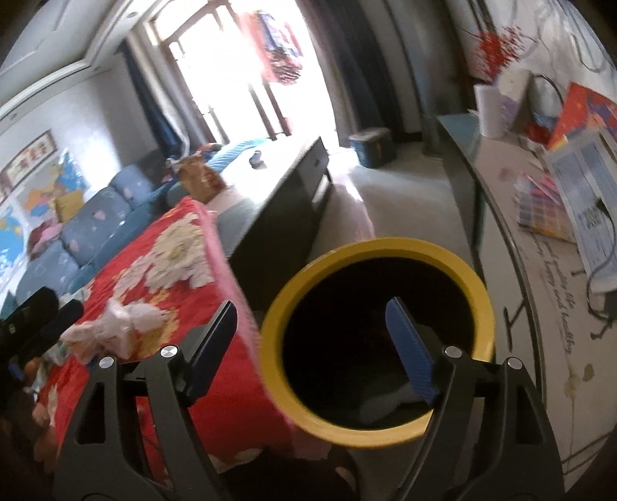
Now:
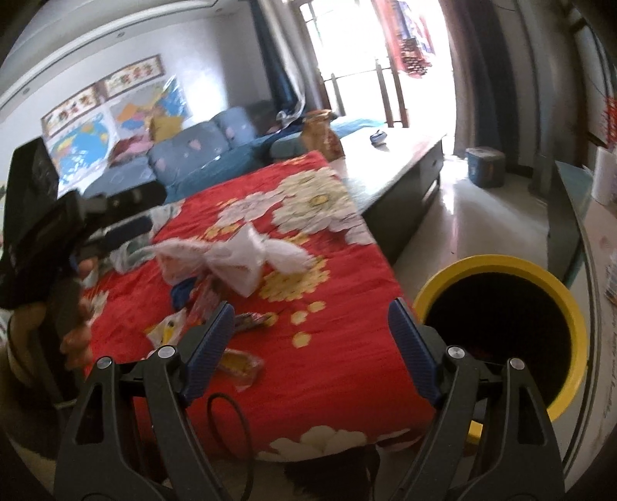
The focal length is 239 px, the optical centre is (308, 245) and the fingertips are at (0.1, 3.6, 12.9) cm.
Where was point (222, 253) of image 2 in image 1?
[99, 329]
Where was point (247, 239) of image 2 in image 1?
[110, 313]
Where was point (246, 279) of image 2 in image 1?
[120, 346]
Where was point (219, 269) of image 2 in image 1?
[105, 342]
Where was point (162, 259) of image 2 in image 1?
[71, 345]
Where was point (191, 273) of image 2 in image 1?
[94, 350]
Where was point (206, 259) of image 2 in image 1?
[95, 336]
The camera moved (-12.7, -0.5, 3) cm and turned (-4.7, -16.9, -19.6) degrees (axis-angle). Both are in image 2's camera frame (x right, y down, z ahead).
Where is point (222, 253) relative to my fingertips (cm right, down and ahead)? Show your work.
In image 1: (99, 329)
Lens distortion: too large to triangulate
Depth by eye ≈ 27.2 cm
Right of the camera ≈ -10.3 cm
Down from the camera ≈ 0.9 cm
From the fingertips = (right, down, depth) - fingertips = (-10.3, 0.9, 27.2) - (0.1, 3.6, 12.9) = (-10.4, -2.7, 14.3) cm
Would the fingertips close on that exact spot? no
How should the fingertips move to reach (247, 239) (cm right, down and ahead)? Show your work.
In image 1: (110, 313)
Lens distortion: too large to triangulate
Depth by eye ≈ 26.7 cm
Right of the camera ≈ -7.0 cm
Down from the camera ≈ -0.7 cm
From the fingertips = (right, down, depth) - fingertips = (-7.0, -0.7, 26.7) - (0.1, 3.6, 12.9) = (-7.1, -4.3, 13.8) cm
Would the fingertips close on that exact spot? no
